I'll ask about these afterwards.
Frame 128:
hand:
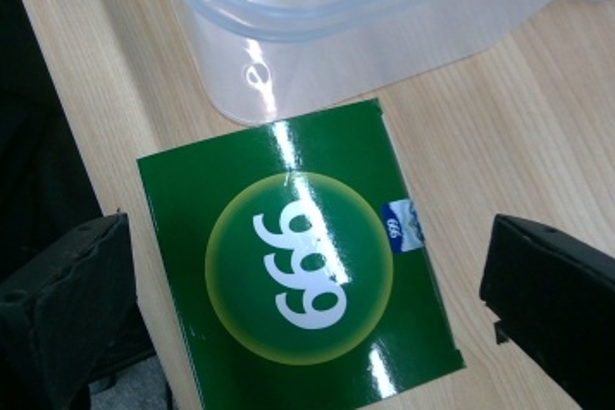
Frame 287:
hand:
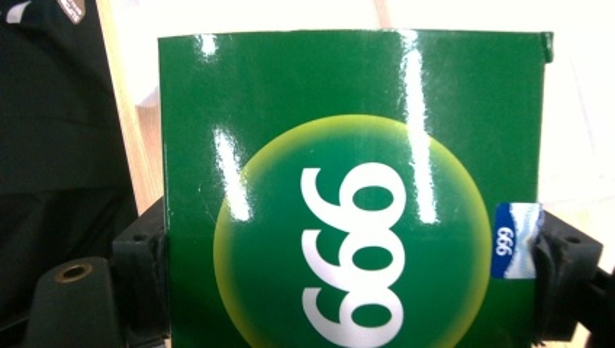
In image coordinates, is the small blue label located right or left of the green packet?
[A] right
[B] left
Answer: [A]
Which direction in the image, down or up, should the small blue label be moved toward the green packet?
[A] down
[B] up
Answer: [B]
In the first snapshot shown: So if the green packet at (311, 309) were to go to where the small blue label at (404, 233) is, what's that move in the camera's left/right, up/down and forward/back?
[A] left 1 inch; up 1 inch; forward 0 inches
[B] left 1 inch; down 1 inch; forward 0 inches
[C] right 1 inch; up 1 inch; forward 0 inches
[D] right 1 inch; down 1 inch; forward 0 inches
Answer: [C]
